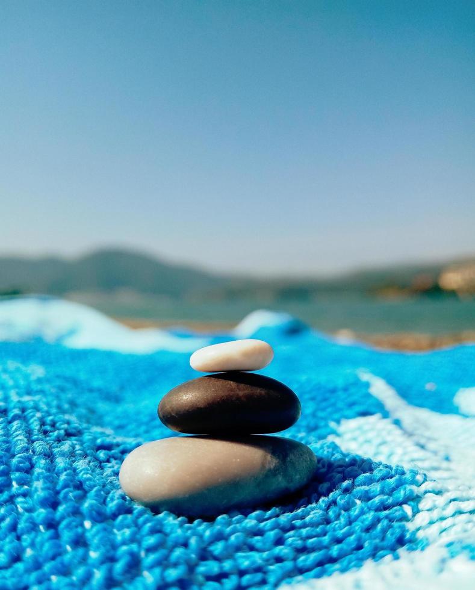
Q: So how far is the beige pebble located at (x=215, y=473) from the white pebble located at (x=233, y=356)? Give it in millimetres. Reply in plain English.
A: roughly 27 millimetres
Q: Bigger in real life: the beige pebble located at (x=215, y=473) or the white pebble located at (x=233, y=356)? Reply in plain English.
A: The beige pebble, by longest dimension.
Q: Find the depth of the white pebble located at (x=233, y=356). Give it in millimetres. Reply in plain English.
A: Around 191 millimetres.
